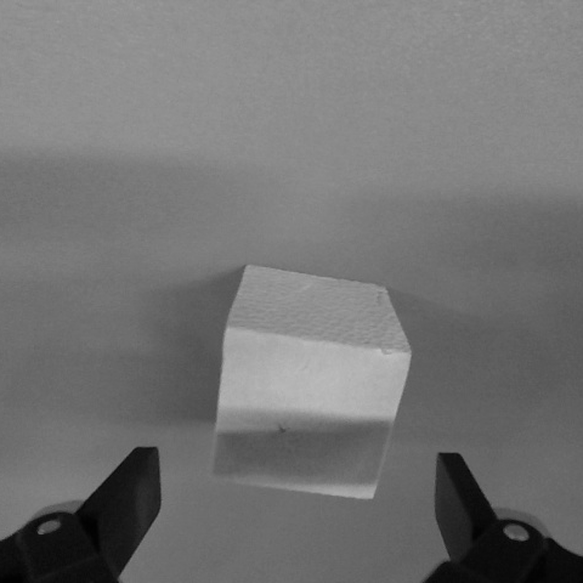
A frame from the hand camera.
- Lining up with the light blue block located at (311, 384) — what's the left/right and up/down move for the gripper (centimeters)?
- Right by 0.5 centimeters, then up by 3.7 centimeters
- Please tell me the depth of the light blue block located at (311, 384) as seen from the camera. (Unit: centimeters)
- 14.3 centimeters
